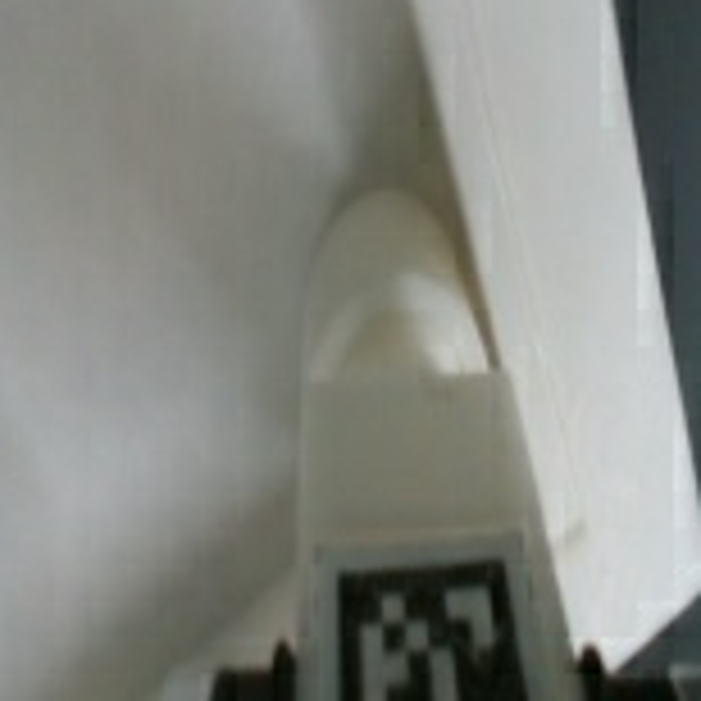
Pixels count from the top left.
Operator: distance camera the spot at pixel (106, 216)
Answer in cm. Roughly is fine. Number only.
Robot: 14
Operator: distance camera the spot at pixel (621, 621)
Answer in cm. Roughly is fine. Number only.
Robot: 14
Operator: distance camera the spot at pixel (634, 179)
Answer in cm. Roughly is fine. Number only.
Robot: 12
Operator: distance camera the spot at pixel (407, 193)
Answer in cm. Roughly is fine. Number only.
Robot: 14
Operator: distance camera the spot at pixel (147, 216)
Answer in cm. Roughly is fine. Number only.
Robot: 14
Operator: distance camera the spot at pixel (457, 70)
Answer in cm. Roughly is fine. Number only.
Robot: 11
